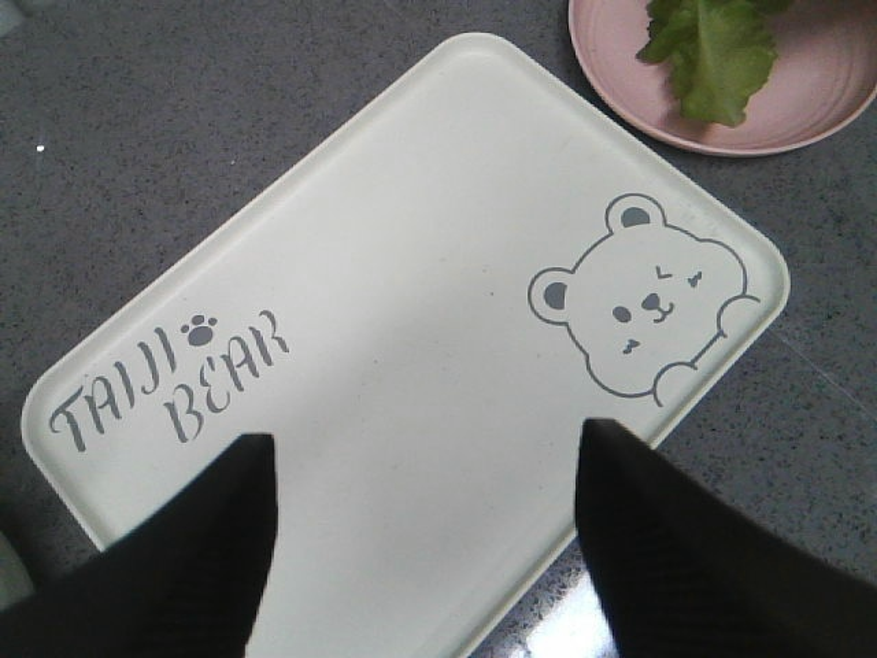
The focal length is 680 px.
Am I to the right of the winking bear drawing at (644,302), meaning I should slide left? No
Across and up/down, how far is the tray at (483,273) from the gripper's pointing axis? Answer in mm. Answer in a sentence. To center the tray at (483,273) on the tool axis, the gripper moves 40 mm right and 61 mm down.
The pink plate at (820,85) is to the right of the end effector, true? Yes
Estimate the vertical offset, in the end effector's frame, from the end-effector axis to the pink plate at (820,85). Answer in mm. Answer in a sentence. The up/down move of the end effector in its own frame that lines it up with the pink plate at (820,85) is 39 mm up.
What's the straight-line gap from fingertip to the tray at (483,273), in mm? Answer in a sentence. Right now, the tray at (483,273) is 287 mm from the gripper tips.
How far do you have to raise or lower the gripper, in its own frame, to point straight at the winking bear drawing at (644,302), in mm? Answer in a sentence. For the arm to point straight at the winking bear drawing at (644,302), its up/down shift in the gripper frame is 73 mm down.
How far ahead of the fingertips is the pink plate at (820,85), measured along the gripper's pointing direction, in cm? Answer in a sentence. Along the gripper's pointing direction, the pink plate at (820,85) lies ahead of the fingertips by 34.2 cm.
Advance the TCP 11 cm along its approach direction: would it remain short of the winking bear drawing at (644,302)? Yes
